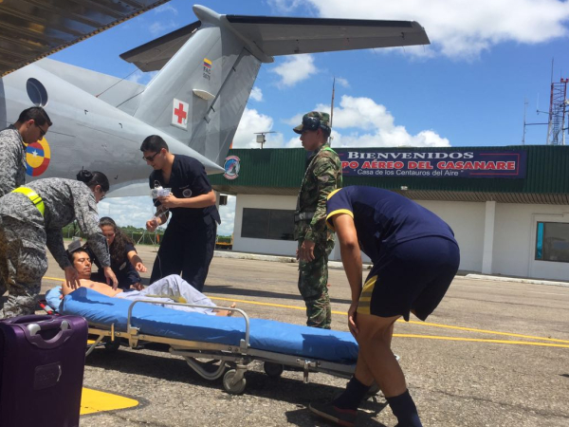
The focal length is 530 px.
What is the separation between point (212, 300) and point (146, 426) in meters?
4.73

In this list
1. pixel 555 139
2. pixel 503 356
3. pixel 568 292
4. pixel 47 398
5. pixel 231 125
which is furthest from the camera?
pixel 555 139

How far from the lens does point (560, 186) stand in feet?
72.5

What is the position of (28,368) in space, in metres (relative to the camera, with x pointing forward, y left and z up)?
(1.89, 0.93, -0.57)

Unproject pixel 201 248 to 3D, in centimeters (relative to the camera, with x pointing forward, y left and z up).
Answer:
(485, 77, -32)

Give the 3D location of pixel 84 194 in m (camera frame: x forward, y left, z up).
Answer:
(3.83, 1.47, 0.14)

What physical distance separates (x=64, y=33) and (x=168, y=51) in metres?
9.09

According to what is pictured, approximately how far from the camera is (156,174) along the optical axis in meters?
5.02

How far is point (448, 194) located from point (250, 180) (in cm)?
981

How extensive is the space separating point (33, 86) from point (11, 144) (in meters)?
2.37

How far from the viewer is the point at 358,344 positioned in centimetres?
299

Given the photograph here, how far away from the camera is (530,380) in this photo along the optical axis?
4.09 metres

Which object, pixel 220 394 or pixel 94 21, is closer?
pixel 94 21

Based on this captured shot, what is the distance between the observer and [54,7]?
7.67 ft

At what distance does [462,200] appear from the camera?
24.9m

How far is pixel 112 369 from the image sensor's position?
12.4 feet

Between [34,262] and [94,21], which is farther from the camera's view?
[34,262]

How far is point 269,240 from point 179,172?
2326cm

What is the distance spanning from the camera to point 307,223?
14.0ft

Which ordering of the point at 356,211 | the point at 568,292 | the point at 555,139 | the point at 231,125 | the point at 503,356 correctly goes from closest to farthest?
the point at 356,211, the point at 503,356, the point at 231,125, the point at 568,292, the point at 555,139

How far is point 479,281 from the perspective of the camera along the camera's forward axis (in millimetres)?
19434

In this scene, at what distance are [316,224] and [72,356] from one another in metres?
2.21

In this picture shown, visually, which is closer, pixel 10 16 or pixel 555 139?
pixel 10 16
